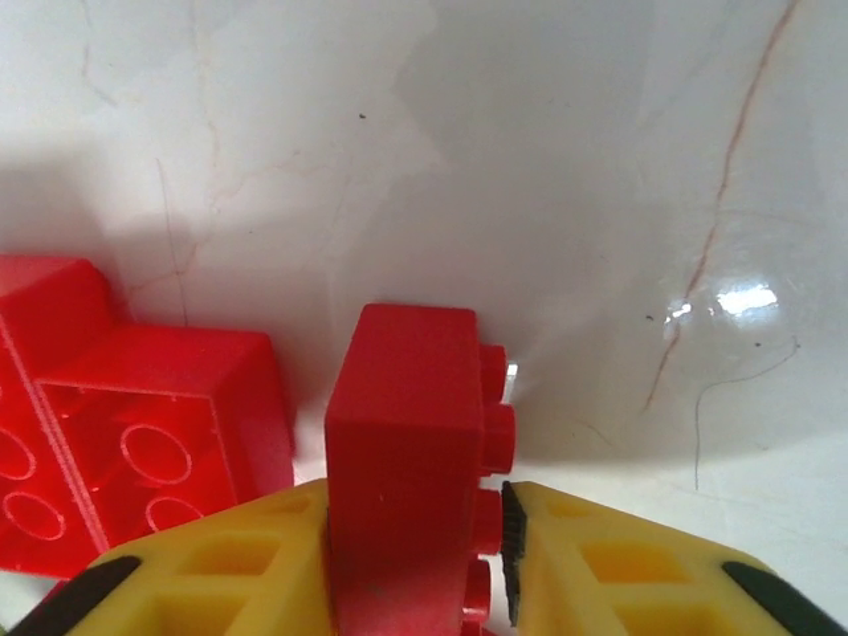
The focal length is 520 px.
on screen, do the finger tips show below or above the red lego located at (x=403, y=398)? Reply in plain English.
In the picture, the finger tips are below the red lego located at (x=403, y=398).

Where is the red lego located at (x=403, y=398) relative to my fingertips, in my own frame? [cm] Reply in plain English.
The fingertips need to go 0.4 cm left, 3.2 cm up and 1.2 cm back.

